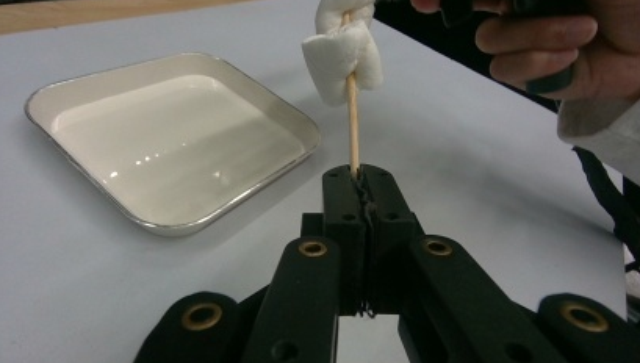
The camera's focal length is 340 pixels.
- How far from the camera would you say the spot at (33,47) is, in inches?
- About 10.9 in from the camera.
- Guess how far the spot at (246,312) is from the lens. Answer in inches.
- Estimated at 2.4 in.
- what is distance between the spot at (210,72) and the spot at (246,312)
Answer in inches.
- I'd say 11.2 in.
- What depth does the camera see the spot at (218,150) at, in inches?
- It's roughly 9.7 in from the lens.
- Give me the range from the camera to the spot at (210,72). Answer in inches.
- About 11.9 in from the camera.
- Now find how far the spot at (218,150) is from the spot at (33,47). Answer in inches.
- Just about 7.3 in.
